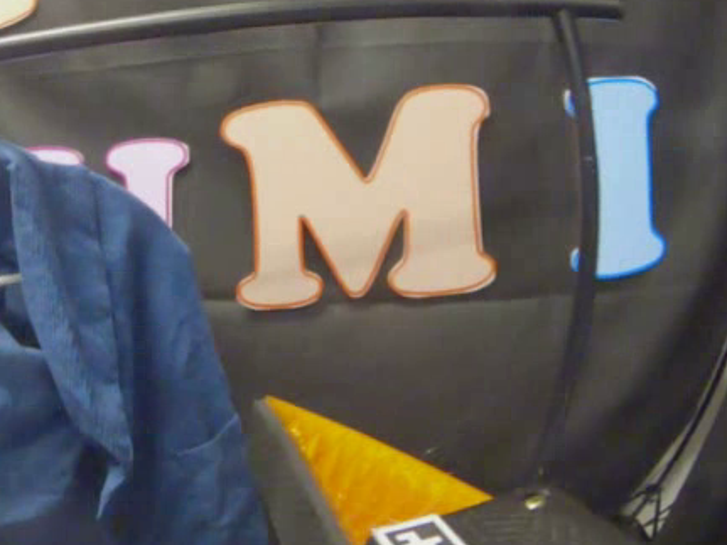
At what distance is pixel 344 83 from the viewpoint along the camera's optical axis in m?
0.669

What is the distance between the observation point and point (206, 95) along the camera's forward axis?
0.671 meters

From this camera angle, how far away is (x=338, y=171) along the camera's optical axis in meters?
0.683

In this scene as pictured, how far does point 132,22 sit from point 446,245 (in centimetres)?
52.9

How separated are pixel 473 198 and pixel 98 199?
495 millimetres

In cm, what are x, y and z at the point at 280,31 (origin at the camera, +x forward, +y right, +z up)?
(65.5, -8.9, 36.4)

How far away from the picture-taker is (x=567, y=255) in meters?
0.720

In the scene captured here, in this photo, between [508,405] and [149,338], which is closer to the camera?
[149,338]

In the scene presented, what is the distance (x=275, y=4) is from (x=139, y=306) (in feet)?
0.867

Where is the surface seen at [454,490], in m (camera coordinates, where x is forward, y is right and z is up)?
(0.113, 0.026, -0.054)

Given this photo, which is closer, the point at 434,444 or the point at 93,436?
the point at 93,436

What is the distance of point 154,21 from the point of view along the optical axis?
26.5 centimetres

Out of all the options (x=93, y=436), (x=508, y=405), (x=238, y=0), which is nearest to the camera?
(x=93, y=436)

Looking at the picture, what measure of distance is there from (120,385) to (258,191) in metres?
0.409

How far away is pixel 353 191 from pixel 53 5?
1.858ft

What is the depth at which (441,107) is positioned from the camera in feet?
2.216

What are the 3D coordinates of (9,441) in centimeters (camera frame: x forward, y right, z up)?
(33.2, -25.2, -16.3)

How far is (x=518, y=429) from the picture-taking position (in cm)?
75.6

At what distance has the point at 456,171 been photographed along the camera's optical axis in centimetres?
69.2

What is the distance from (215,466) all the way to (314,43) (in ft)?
1.920

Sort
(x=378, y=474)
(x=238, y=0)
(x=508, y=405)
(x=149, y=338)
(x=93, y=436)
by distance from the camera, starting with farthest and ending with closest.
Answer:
(x=508, y=405)
(x=238, y=0)
(x=149, y=338)
(x=93, y=436)
(x=378, y=474)

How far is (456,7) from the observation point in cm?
32.2
